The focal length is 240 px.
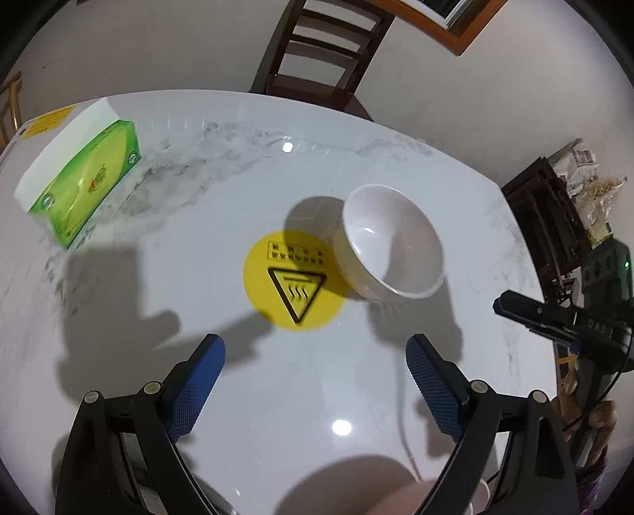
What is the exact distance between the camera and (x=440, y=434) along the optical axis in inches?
8.17

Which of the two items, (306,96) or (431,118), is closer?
(306,96)

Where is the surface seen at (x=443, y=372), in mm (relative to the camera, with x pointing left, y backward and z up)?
(-47, -75, -38)

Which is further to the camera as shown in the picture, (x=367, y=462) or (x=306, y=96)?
(x=306, y=96)

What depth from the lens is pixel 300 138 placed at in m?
0.308

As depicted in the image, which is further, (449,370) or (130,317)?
(130,317)

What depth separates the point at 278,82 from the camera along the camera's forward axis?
65.0cm

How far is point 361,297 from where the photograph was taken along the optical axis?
241mm

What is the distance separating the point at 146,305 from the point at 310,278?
15.1cm

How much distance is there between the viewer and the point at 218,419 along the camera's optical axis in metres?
0.152

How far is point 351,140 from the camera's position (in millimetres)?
350

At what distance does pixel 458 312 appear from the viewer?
28.7 centimetres

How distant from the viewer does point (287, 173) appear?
0.271 meters

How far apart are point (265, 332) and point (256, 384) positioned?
4.4 centimetres

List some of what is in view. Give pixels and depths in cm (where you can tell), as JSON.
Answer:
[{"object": "white marble table", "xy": [159, 246], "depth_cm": 18.7}, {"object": "round yellow warning sticker", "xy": [295, 280], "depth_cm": 22.3}, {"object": "green tissue box", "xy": [85, 190]}, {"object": "dark wooden chair", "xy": [309, 88], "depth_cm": 69.4}, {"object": "small white bowl", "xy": [390, 254], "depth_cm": 27.3}]

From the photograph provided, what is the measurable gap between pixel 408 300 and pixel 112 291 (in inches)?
11.81

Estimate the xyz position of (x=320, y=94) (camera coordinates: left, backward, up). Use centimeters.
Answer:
(-1.5, -69.5, 61.2)

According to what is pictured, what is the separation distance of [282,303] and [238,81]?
926 mm
